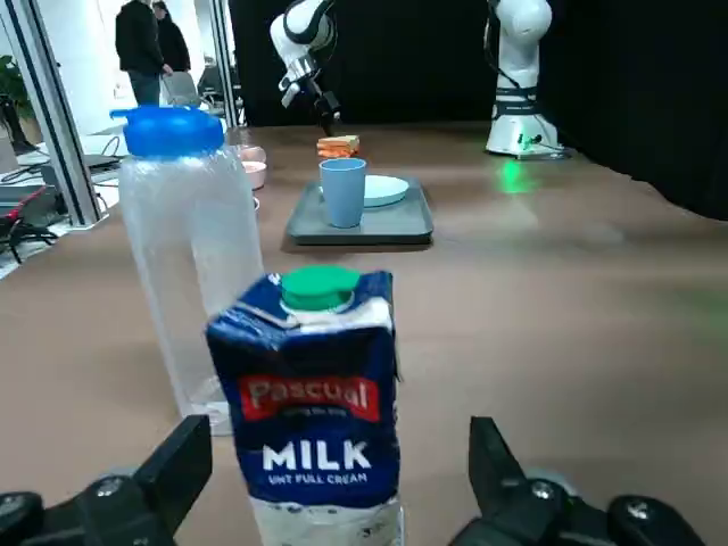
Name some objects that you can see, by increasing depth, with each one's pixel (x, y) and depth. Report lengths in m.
- blue milk carton: [305, 362]; 0.158 m
- clear plastic bottle: [189, 214]; 0.285 m
- blue cup: [342, 181]; 0.722 m
- gray tray: [408, 221]; 0.786 m
- white plate: [380, 191]; 0.876 m
- pink bowl: [255, 171]; 1.013 m

